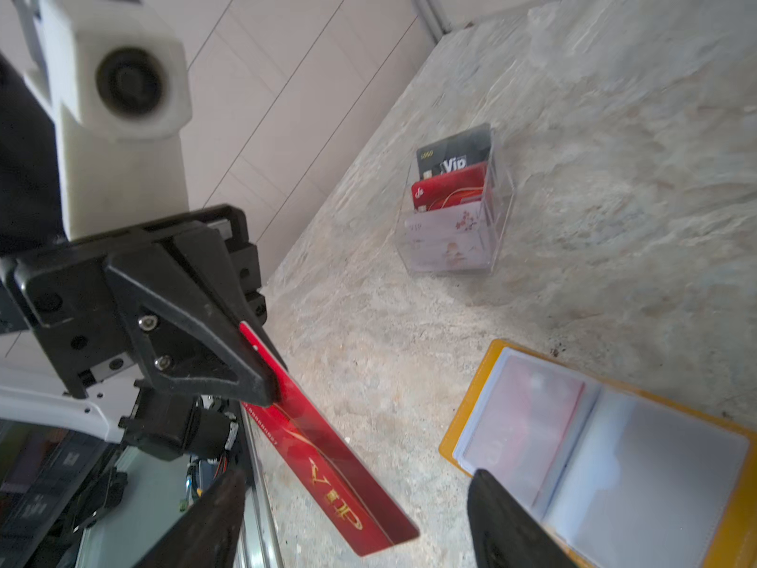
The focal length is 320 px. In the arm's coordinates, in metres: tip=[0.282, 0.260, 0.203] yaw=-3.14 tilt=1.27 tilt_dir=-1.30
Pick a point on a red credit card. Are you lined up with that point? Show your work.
Red credit card: pixel (329, 457)
Going straight down, the gripper lands at: (378, 498)
Gap right in the image ≈ -0.014 m
Gap up in the image ≈ 0.012 m
Image right, in the arm's axes = (cos(yaw), sin(yaw)) = (cos(-3.14), sin(-3.14)) = (-1.000, -0.002)
Image up, in the arm's axes = (-sin(yaw), cos(yaw)) = (0.002, -1.000)
Move = gap right × image right + gap up × image up = -0.014 × (-1.000, -0.002) + 0.012 × (0.002, -1.000) = (0.014, -0.012) m
Goal = tip + move = (0.282, 0.260) + (0.014, -0.012) = (0.296, 0.248) m
Length of the move = √(0.014² + (-0.012)²) = 0.018 m
Lined up (within 0.02 m)? 0.018 < 0.02, so yes
